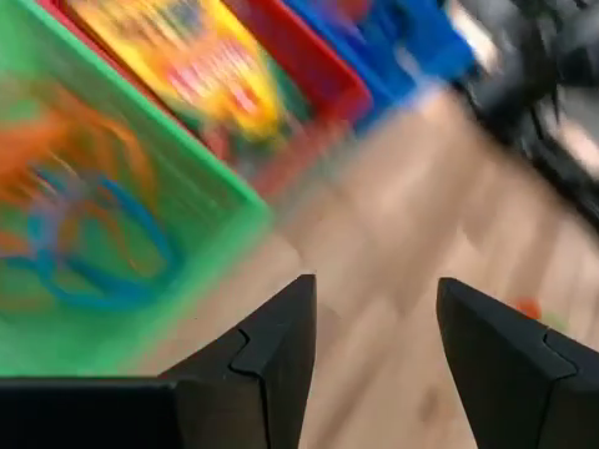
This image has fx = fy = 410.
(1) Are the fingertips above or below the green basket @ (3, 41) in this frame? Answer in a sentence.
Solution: In the frame, the fingertips are below the green basket @ (3, 41).
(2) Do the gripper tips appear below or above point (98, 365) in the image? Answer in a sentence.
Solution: The gripper tips appear above point (98, 365) in the image.
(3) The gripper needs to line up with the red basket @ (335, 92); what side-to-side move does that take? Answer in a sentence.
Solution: I'd say 0.5 inches to the left.
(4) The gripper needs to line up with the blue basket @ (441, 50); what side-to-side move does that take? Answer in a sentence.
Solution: I'd say 2.7 inches to the right.
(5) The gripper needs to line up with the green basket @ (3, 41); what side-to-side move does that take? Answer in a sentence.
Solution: I'd say 6.4 inches to the left.
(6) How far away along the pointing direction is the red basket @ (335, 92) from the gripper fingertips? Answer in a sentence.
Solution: The red basket @ (335, 92) is 6.7 inches ahead.
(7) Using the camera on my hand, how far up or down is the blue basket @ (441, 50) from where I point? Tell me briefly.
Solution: 3.1 inches up in the tool frame.
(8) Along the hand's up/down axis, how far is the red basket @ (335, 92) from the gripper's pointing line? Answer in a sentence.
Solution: It's 1.9 inches up.
